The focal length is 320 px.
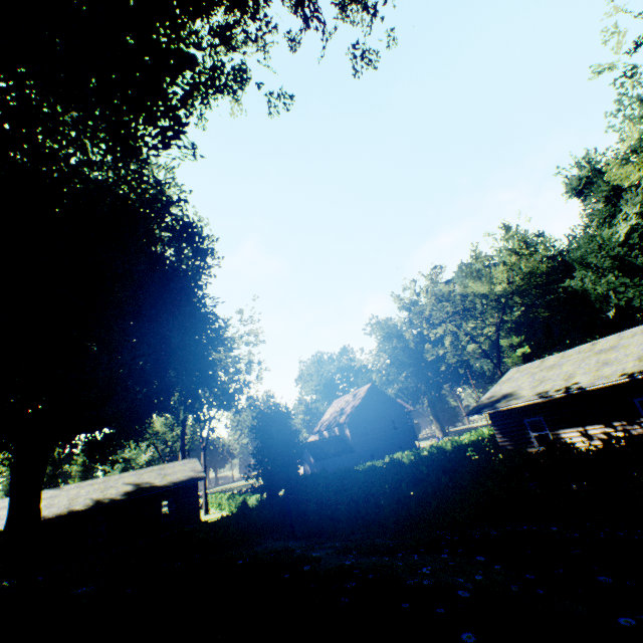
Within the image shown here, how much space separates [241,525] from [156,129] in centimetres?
2349

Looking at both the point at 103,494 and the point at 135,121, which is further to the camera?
the point at 103,494

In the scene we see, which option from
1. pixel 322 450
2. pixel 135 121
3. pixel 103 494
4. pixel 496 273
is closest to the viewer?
pixel 135 121

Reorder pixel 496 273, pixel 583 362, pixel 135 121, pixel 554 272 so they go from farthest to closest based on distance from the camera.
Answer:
pixel 554 272, pixel 496 273, pixel 583 362, pixel 135 121

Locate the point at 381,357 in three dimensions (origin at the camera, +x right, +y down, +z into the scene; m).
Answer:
(14.70, 8.77, 79.06)

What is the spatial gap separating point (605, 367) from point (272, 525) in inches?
888

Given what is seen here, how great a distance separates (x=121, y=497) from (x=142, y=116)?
89.6 ft

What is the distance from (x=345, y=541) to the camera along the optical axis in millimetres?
9727

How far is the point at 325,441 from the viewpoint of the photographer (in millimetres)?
41688

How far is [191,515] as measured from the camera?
92.2 feet

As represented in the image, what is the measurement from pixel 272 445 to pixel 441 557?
18.4 m

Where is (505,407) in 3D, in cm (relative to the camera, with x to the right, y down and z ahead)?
(996, 464, 1738)

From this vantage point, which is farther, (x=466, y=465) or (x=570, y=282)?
(x=570, y=282)

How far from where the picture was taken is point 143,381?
25391 mm

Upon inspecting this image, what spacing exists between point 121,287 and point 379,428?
35815mm

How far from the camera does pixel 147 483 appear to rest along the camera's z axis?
28.3 metres

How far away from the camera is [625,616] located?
1.95 metres

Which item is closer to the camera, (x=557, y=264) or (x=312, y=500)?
(x=312, y=500)

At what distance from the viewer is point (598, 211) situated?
171 feet

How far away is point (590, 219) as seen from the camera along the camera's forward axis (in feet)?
175

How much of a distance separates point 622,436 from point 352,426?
118 ft

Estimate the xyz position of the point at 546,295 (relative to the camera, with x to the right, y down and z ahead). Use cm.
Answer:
(4053, -462, 5803)

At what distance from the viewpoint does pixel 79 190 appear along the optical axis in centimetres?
1112
